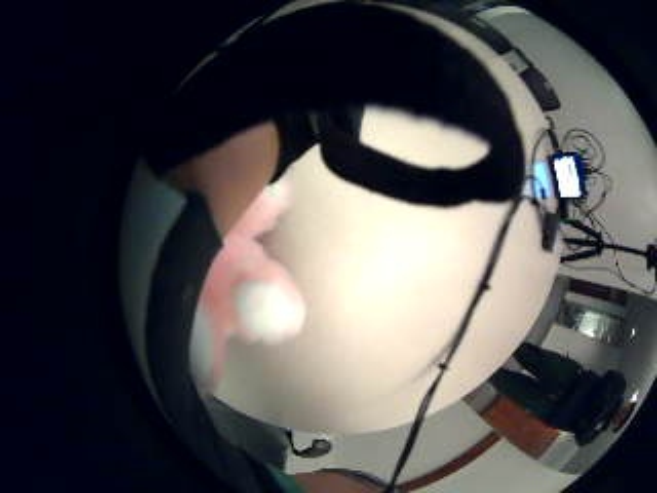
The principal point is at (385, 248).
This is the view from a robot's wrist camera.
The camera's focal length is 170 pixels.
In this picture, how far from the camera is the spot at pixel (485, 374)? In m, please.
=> Approximately 0.239 meters.
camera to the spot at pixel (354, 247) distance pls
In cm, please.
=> Roughly 13.1 centimeters.
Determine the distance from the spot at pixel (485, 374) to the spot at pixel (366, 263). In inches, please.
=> 13.7 inches or so.
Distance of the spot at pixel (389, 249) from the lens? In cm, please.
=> 13.9 centimeters from the camera.
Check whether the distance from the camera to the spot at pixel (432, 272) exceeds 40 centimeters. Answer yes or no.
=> No.
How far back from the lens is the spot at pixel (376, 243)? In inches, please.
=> Roughly 5.4 inches.
